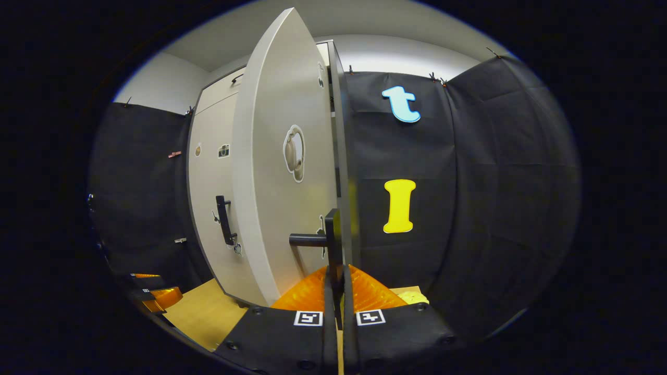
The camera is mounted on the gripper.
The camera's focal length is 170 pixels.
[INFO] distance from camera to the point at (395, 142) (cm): 75.7
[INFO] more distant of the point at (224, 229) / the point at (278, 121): point at (224, 229)
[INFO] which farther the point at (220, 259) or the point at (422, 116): point at (422, 116)
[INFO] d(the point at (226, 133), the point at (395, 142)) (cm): 71.9
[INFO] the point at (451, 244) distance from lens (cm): 75.0
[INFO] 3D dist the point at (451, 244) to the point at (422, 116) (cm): 83.8
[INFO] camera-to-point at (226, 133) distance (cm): 34.1
